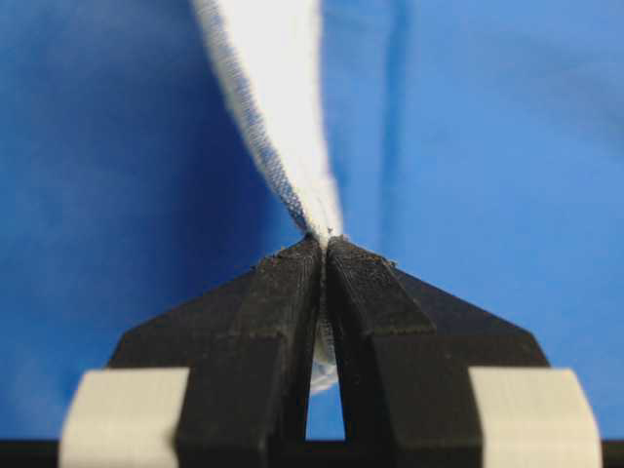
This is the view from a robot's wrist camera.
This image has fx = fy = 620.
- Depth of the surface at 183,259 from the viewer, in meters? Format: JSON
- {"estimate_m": 0.316}
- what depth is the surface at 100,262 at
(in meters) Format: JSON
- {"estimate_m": 0.307}
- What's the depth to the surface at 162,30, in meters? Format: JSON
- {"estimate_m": 0.353}
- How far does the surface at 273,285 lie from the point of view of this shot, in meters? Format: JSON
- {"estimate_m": 0.107}
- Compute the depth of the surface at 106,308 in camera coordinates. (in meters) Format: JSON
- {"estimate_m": 0.301}
